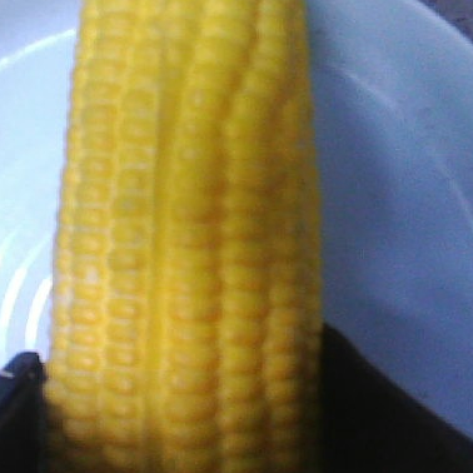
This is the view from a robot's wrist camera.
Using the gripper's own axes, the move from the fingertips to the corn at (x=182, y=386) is 0.1 centimetres left, 1.6 centimetres up and 2.1 centimetres back.
